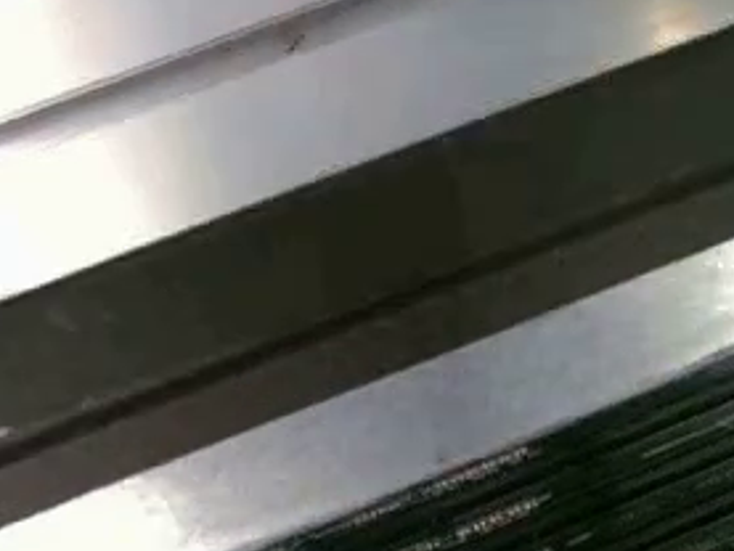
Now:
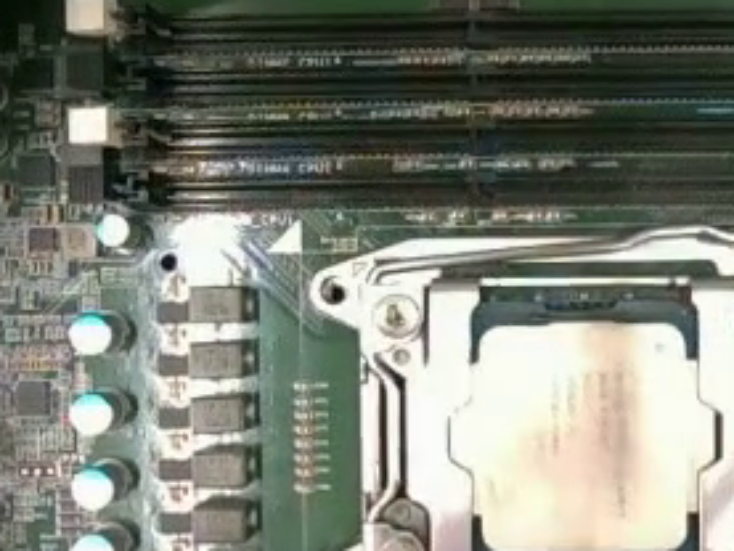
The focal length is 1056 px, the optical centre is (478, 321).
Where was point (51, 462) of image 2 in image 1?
out of view
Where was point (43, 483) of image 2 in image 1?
out of view
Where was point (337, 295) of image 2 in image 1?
out of view
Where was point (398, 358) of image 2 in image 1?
out of view
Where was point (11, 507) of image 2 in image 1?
out of view
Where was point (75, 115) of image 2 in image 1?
out of view
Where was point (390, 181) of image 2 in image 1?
out of view
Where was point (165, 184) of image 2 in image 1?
out of view
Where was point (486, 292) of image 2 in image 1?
out of view
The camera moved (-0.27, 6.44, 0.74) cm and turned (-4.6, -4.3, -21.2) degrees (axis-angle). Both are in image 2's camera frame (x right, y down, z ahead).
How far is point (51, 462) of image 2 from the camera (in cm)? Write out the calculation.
In image 1: out of view, so can't triangulate
Estimated depth ~ 20.3 cm
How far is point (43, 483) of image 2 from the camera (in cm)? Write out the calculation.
In image 1: out of view, so can't triangulate
Estimated depth ~ 20.3 cm
